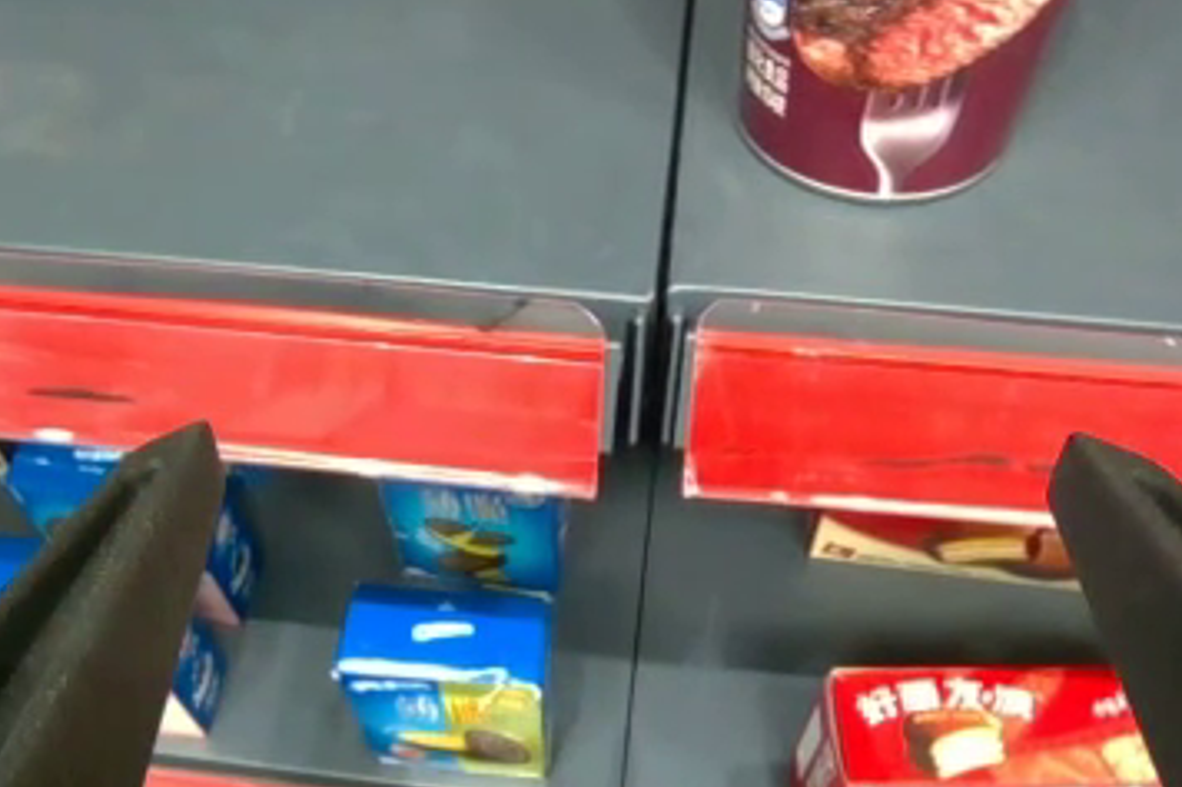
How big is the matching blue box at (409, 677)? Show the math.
Real span ~ 9.8 cm
Opposite edges: (335, 673), (541, 685)
Apparent span = sqrt((541 - 335)**2 + (685 - 673)**2) = 206 px
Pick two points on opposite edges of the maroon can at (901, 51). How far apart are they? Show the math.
Real span ~ 6.7 cm
Opposite edges: (745, 51), (1040, 51)
Apparent span = 1040 - 745 = 295 px
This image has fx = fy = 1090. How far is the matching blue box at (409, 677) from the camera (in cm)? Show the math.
Depth = focal length * real span / apparent span = 1090 * 9.8 / 206 = 51.9 cm
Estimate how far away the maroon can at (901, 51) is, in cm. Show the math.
Depth = focal length * real span / apparent span = 1090 * 6.7 / 295 = 24.8 cm
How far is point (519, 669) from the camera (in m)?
0.511
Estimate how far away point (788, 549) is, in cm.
69.5
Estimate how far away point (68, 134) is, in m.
0.286
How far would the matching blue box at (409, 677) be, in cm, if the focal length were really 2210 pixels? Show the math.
Depth = focal length * real span / apparent span = 2210 * 9.8 / 206 = 105.1 cm
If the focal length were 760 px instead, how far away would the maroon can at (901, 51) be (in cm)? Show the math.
Depth = focal length * real span / apparent span = 760 * 6.7 / 295 = 17.3 cm
